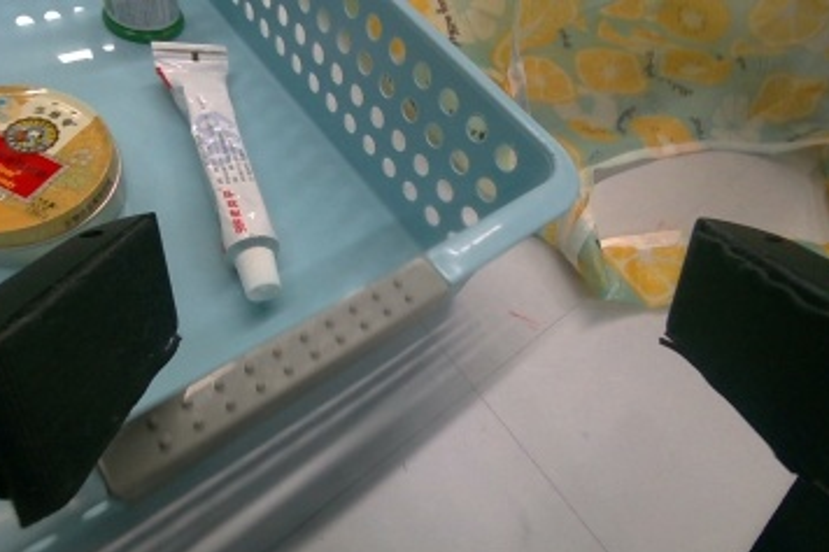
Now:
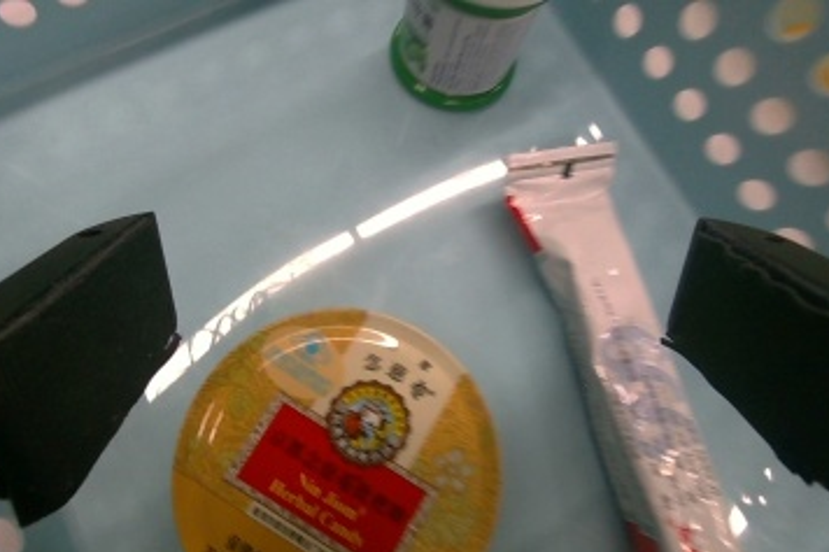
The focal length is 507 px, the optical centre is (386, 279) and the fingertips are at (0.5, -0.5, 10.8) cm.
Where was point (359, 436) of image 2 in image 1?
[24, 141]
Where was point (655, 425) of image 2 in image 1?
[221, 152]
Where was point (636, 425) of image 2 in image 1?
[209, 152]
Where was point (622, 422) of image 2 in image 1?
[202, 152]
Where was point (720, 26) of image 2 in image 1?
out of view
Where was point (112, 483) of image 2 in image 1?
out of view
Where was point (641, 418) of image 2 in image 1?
[214, 149]
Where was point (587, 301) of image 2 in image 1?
[190, 103]
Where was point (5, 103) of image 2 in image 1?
out of view
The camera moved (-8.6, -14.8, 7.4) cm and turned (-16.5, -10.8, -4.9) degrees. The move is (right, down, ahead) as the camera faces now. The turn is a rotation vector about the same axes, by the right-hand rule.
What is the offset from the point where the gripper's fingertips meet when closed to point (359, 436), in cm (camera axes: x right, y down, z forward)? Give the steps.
Same point in image 1: (24, 141)
Lens distortion: small
With the camera's turn undone = (24, 141) rotated by (16.5, 10.8, 4.9) degrees = (136, -36)
Parallax in y = -36 − 436 = -472 px
Pixels from centre = -36 − 279 = -315 px
Depth = (focal length × move down − pixels from centre × move ahead) / parallax = (507 × (-14.8) − (-315) × 7.4) / (-472) = (-7503.6 − (-2331)) / (-472) = -5172.6 / (-472) = 11.0 cm
Right of the camera = (x − centre x) × depth / focal length = (359 − 386) × 11.0 / 507 = -0.6 cm
Down from the camera = (y − centre y) × depth / focal length = (436 − 279) × 11.0 / 507 = 3.4 cm
Offset = (right, down, depth) − fingertips = (-0.6, 3.4, 11.0) − (0.5, -0.5, 10.8) = (-1.1, 3.9, 0.2) cm
Between the fingers? no
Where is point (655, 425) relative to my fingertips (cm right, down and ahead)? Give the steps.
Same point in image 1: (221, 152)
Lens distortion: small
With the camera's turn undone = (221, 152) rotated by (16.5, 10.8, 4.9) degrees = (327, -22)
Parallax in y = -22 − 425 = -447 px
Pixels from centre = -22 − 279 = -301 px
Depth = (focal length × move down − pixels from centre × move ahead) / parallax = (507 × (-14.8) − (-301) × 7.4) / (-447) = (-7503.6 − (-2227.4)) / (-447) = -5276.2 / (-447) = 11.8 cm
Right of the camera = (x − centre x) × depth / focal length = (655 − 386) × 11.8 / 507 = 6.3 cm
Down from the camera = (y − centre y) × depth / focal length = (425 − 279) × 11.8 / 507 = 3.4 cm
Offset = (right, down, depth) − fingertips = (6.3, 3.4, 11.8) − (0.5, -0.5, 10.8) = (5.8, 3.9, 1.0) cm
Between the fingers? no
